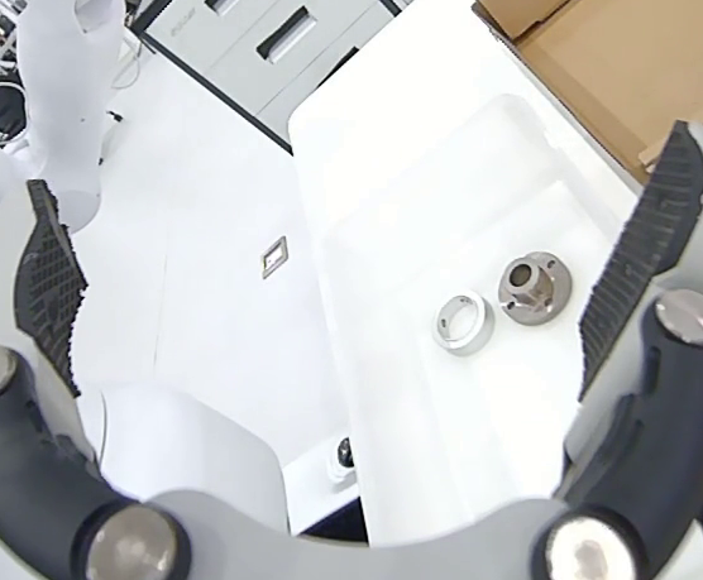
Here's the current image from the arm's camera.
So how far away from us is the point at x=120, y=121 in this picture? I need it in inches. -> 178.1in
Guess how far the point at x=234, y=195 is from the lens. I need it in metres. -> 2.589m
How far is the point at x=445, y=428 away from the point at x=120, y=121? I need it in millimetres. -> 4668mm
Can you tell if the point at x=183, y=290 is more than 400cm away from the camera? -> nope
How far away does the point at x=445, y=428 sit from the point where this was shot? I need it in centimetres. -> 46.5cm
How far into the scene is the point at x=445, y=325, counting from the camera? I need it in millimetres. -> 494mm
